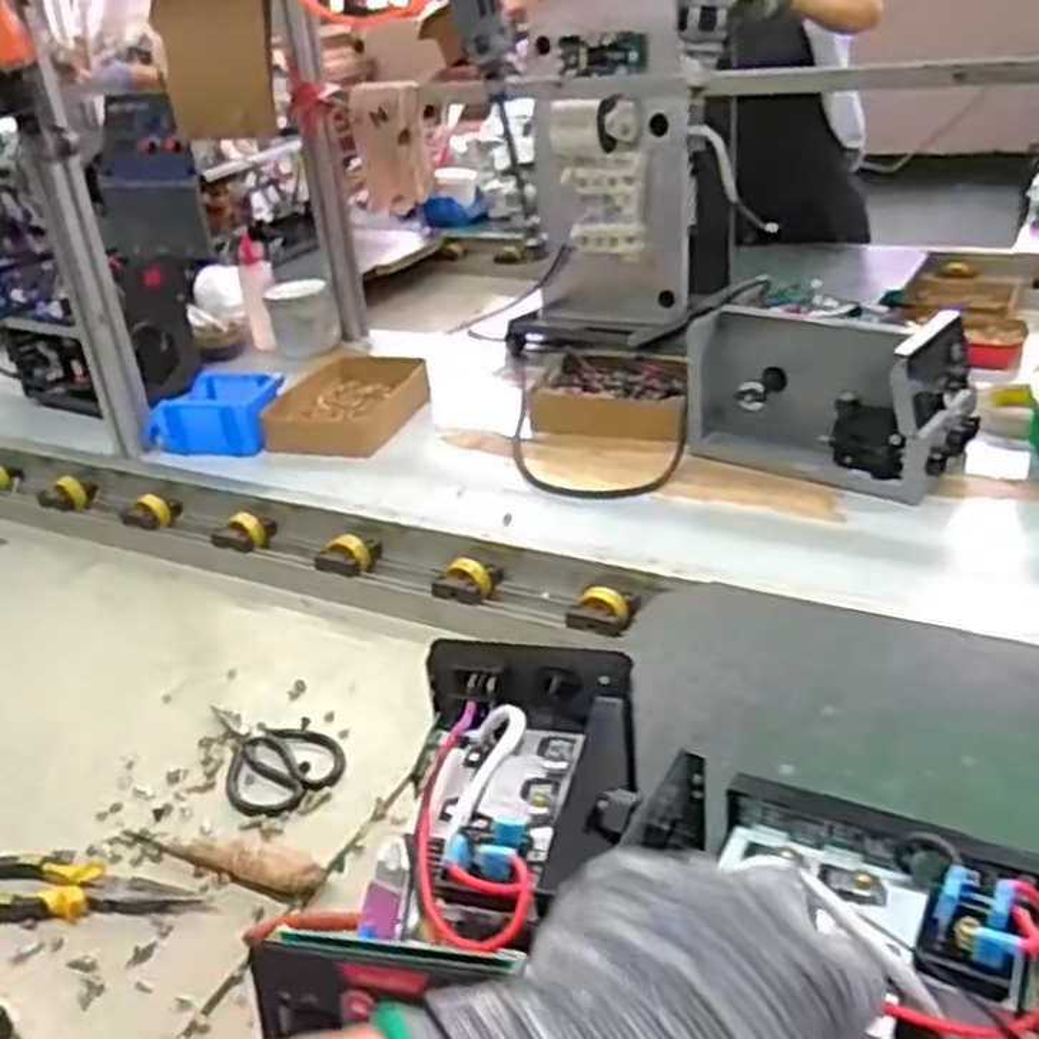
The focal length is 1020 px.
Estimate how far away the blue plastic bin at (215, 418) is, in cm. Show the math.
Edge pixels: (148, 439), (283, 378)
Physical span ≈ 18.3 cm
Span in the image = √((283 − 148)² + (439 − 378)²) = 148 px
Depth = focal length × physical span ÷ span in the image = 1020 × 18.3 ÷ 148 = 126.1 cm
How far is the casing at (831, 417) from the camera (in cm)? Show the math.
Edge pixels: (688, 402), (975, 408)
Physical span ≈ 30.1 cm
Span in the image = √((975 − 688)² + (408 − 402)²) = 287 px
Depth = focal length × physical span ÷ span in the image = 1020 × 30.1 ÷ 287 = 107.0 cm
